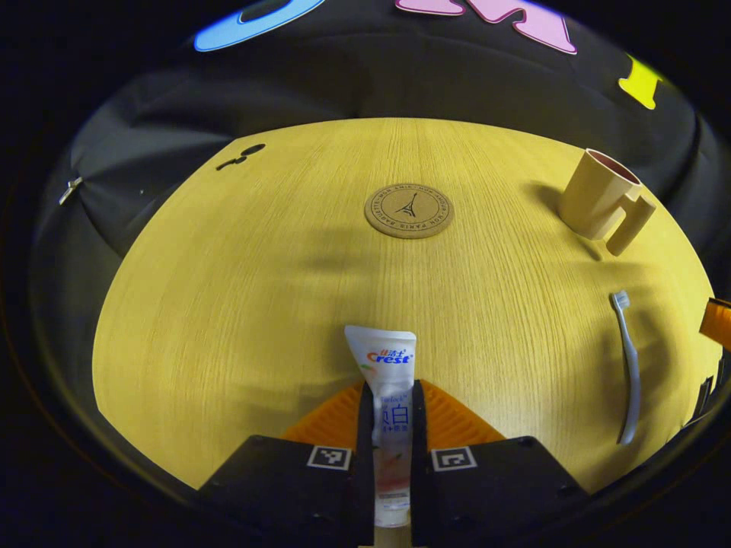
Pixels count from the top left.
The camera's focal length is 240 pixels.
I'm curious how wide the round cork coaster is. -> Around 3.7 inches
Seen from the camera, which is farther off, the white toothpaste tube or the round cork coaster? -> The round cork coaster
